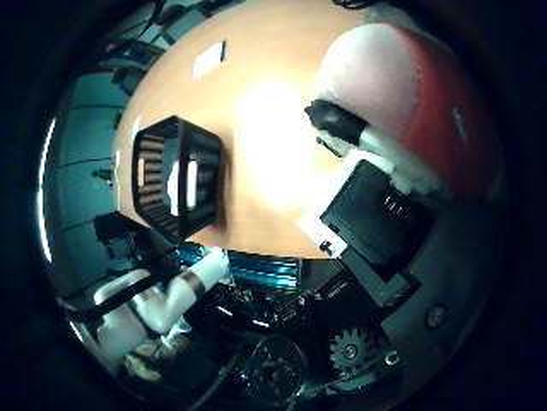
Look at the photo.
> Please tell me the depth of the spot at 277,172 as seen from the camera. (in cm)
Around 28.0 cm.
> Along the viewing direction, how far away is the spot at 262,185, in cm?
Maybe 29.7 cm.
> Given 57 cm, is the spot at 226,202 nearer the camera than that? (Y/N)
Y
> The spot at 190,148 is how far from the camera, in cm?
The depth is 21.5 cm.
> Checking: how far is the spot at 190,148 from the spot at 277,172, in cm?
Looks like 18.9 cm.
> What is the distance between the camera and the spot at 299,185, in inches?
Depth: 10.6 in.
